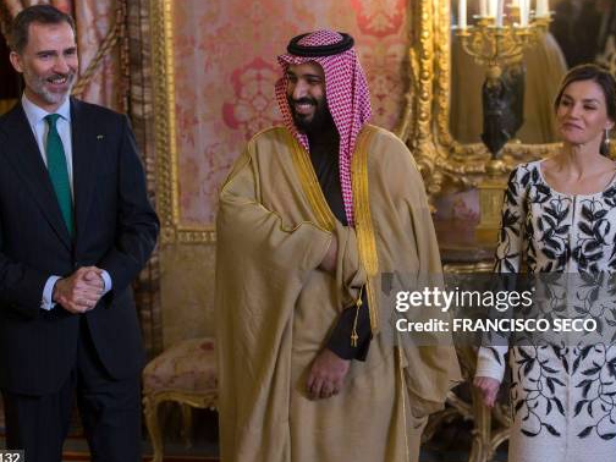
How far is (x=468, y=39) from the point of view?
4112mm

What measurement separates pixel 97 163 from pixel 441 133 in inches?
82.0

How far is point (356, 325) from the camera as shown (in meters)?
2.46

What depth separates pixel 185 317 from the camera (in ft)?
15.4

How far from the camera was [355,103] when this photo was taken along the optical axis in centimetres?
255

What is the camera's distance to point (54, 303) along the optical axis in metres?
2.58

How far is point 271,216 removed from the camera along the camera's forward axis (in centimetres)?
252

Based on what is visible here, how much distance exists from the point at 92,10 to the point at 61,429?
2.43 m

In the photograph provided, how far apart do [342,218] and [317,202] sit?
0.08m

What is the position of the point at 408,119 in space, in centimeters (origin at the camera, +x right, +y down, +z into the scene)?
(47, -52, 435)

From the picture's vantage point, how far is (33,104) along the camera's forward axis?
2.65m

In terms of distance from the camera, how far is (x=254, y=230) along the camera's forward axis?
8.28 feet

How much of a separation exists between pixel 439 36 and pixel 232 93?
101cm

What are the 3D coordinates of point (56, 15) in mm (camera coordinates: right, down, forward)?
(-706, -606, 2638)

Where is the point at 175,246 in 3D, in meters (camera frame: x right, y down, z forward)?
(-0.66, 0.08, 4.65)

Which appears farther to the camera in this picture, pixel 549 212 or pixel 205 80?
pixel 205 80

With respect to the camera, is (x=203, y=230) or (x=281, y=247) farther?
(x=203, y=230)

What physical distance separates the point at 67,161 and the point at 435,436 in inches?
94.8

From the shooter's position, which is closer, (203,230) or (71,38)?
(71,38)

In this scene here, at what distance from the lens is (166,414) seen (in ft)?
15.0

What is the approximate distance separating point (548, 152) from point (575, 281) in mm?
1948
